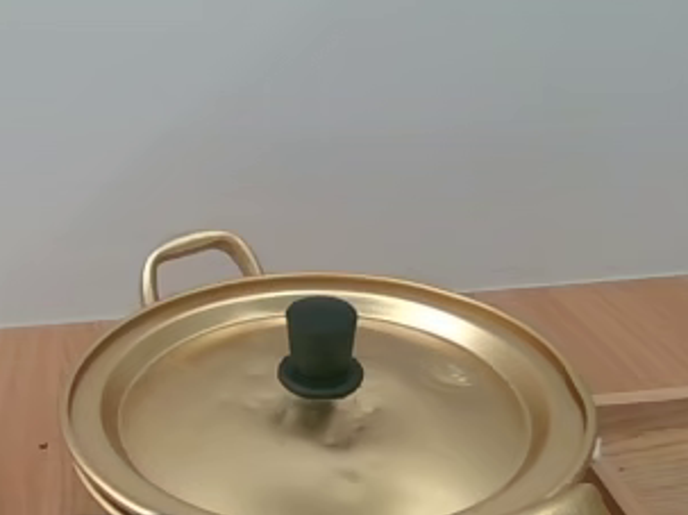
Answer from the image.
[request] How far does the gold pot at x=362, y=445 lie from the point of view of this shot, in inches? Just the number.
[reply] 10.3
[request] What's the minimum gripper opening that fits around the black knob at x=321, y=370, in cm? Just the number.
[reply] 2.0
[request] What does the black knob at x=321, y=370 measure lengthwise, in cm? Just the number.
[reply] 3.3
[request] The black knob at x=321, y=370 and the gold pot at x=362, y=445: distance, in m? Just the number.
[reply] 0.030
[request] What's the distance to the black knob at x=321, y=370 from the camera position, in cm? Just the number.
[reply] 28.1
